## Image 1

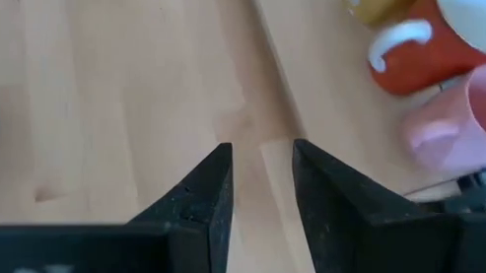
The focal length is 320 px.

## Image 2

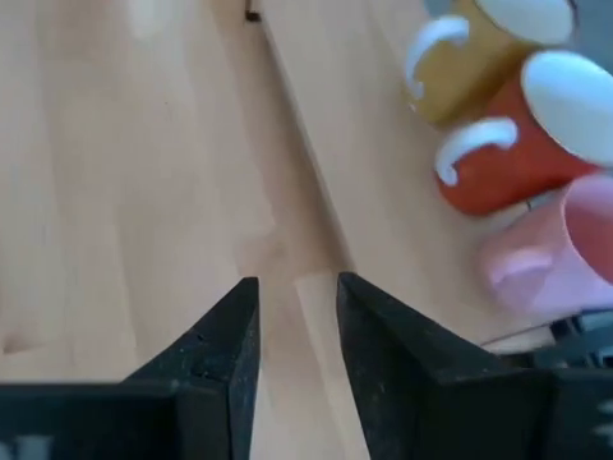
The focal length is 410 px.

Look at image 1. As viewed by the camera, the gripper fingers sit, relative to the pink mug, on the left.
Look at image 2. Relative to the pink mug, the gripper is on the left.
